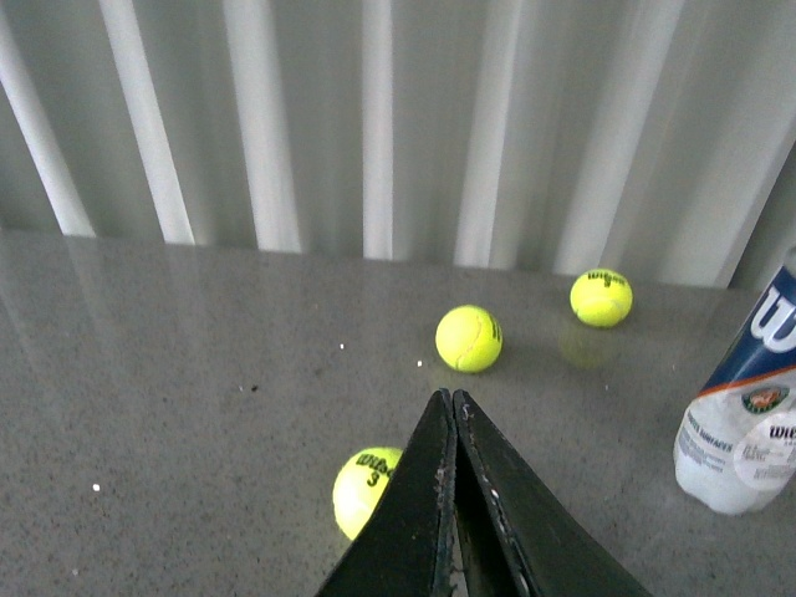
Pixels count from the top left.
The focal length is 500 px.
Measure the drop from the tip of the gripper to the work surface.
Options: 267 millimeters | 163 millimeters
267 millimeters
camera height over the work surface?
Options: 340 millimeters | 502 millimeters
340 millimeters
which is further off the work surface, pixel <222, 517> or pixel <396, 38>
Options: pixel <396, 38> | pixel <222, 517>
pixel <396, 38>
